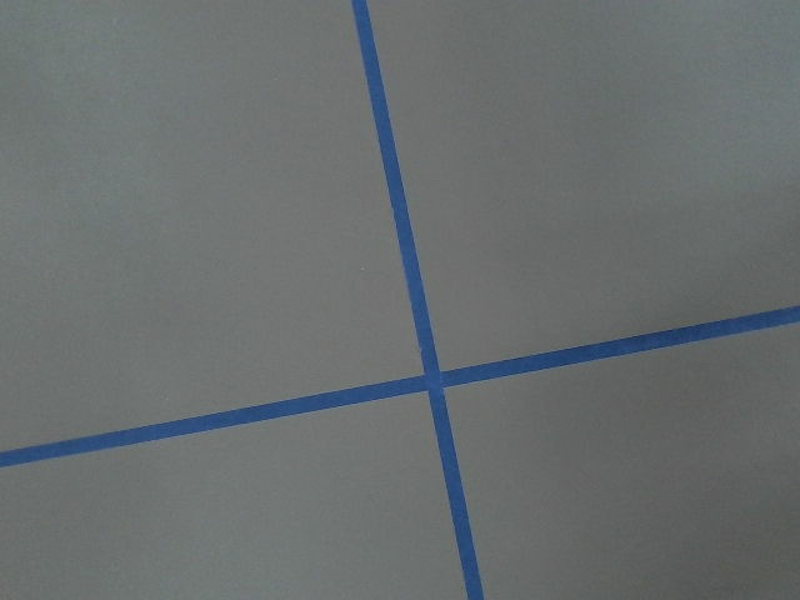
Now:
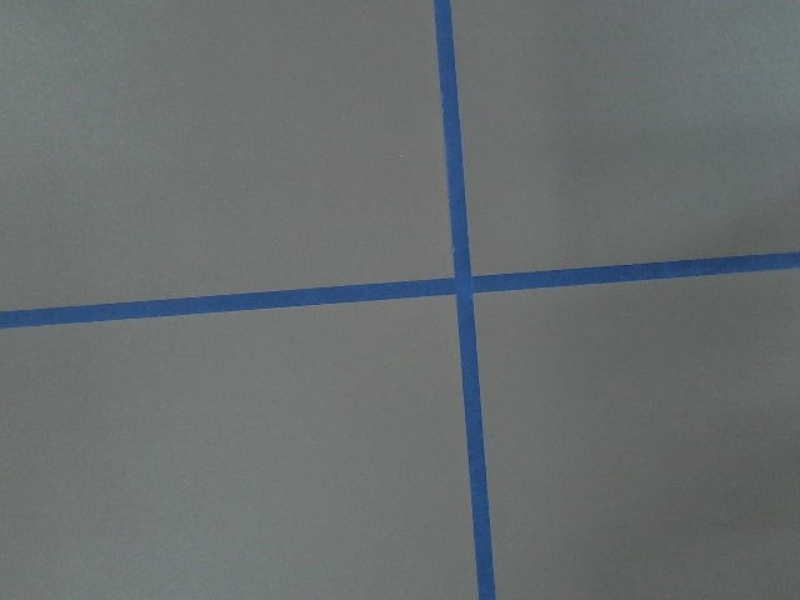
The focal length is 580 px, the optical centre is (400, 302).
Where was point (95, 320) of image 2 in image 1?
[108, 448]
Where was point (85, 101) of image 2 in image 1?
[85, 255]
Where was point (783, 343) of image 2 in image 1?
[747, 404]
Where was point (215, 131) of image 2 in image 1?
[198, 268]
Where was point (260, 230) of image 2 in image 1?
[245, 351]
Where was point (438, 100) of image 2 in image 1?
[391, 216]
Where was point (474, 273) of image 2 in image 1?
[442, 368]
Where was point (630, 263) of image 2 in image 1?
[587, 343]
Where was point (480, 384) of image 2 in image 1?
[460, 473]
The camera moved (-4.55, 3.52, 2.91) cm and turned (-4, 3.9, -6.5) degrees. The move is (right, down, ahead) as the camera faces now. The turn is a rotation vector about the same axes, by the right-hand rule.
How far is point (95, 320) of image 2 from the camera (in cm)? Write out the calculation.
Same point in image 1: (108, 448)
Lens distortion: small
With the camera's turn undone = (108, 448) rotated by (4, -3.9, 6.5) degrees = (48, 374)
Disparity in y = 374 − 320 = 54 px
Pixels from centre = 374 − 302 = 72 px
Depth = (focal length × move down − pixels from centre × move ahead) / disparity = (580 × 3.52 − 72 × 2.91) / 54 = (2041.6 − 209.52) / 54 = 1832.08 / 54 = 33.9 cm
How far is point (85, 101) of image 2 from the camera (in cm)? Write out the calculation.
Same point in image 1: (85, 255)
Lens distortion: small
With the camera's turn undone = (85, 255) rotated by (4, -3.9, 6.5) degrees = (38, 172)
Disparity in y = 172 − 101 = 71 px
Pixels from centre = 172 − 302 = -130 px
Depth = (focal length × move down − pixels from centre × move ahead) / disparity = (580 × 3.52 − (-130) × 2.91) / 71 = (2041.6 − (-378.3)) / 71 = 2419.9 / 71 = 34.1 cm
